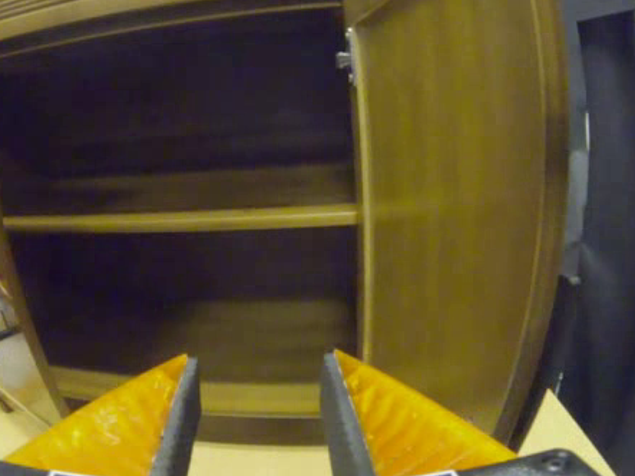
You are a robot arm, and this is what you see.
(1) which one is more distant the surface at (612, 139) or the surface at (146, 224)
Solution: surface at (612, 139)
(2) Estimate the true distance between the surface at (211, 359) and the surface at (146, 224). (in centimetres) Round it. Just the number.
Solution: 29
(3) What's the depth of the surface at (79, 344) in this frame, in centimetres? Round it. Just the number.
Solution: 64
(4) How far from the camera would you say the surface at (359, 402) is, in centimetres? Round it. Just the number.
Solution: 12
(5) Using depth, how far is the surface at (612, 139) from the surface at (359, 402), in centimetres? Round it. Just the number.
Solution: 102
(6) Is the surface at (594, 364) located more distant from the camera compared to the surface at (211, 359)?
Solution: yes
